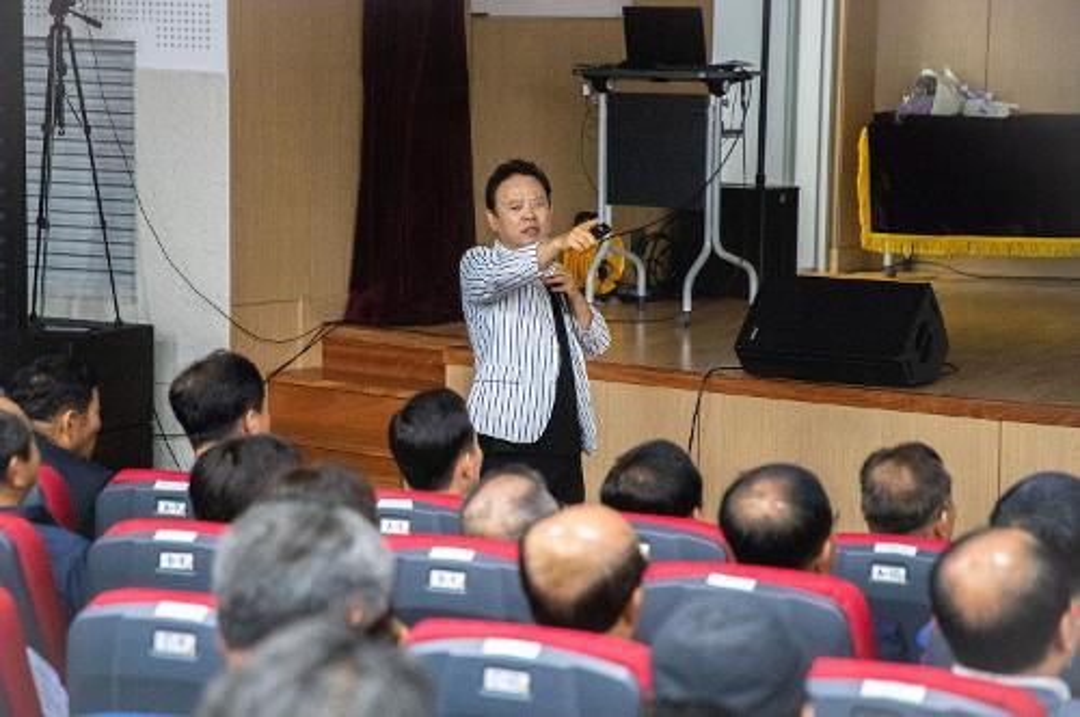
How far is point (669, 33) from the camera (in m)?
12.577
